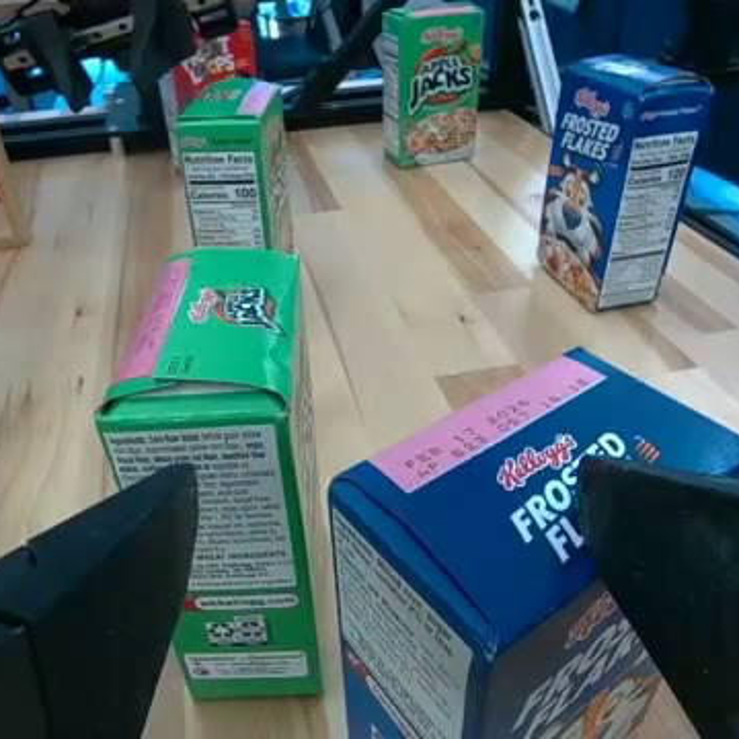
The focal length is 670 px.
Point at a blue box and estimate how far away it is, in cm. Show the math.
Position in the image: (633, 105)
Edge pixels: (587, 304), (643, 62)
Apparent span = sqrt((643 - 587)^2 + (304 - 62)^2) = 248 px
Real span: about 13.1 cm
Distance = focal length * real span / apparent span = 670 * 13.1 / 248 = 35.4 cm
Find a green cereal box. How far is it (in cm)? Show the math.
Position in the image: (432, 58)
Edge pixels: (384, 86), (479, 86)
Apparent span = 479 - 384 = 95 px
Real span: about 8.3 cm
Distance = focal length * real span / apparent span = 670 * 8.3 / 95 = 58.5 cm
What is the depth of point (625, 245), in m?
0.366
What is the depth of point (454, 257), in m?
0.458
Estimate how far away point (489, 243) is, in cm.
47.6
